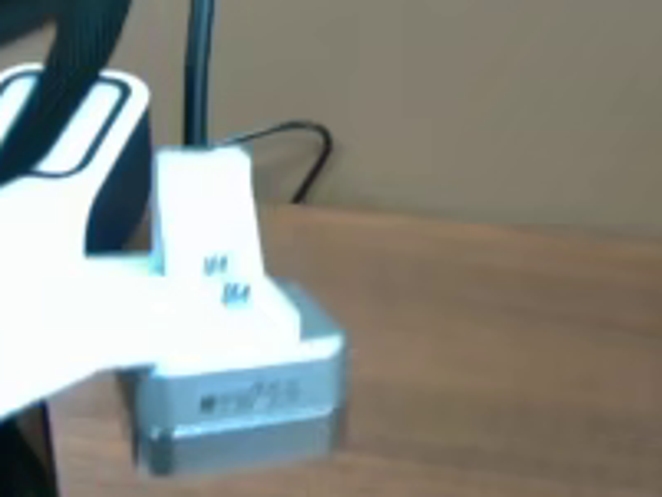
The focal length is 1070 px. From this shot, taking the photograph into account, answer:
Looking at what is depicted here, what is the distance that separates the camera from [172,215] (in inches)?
9.07

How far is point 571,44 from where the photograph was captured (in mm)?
595

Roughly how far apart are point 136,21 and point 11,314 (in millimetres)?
447

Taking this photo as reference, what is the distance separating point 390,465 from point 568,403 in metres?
0.094

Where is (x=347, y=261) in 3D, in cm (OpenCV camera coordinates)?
(1.1, 0.7, 59.6)

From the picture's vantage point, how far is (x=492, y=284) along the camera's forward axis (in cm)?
57.5

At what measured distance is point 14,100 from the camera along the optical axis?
0.566 metres

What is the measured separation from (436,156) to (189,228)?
0.426 metres

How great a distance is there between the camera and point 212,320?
0.702 ft

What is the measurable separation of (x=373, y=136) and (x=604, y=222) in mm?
150

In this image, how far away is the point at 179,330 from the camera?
21.2cm

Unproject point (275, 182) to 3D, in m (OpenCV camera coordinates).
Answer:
(-0.032, -0.041, 0.666)

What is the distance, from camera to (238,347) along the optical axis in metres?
0.212

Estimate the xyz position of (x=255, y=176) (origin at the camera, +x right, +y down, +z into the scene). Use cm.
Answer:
(-4.4, -4.5, 66.6)

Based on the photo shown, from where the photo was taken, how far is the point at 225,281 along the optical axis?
220mm

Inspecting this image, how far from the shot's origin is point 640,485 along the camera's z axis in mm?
425

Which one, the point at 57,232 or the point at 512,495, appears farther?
the point at 57,232

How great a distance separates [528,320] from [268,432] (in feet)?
1.116

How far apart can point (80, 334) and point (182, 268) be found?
0.078 feet

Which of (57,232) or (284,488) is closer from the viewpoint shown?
(284,488)
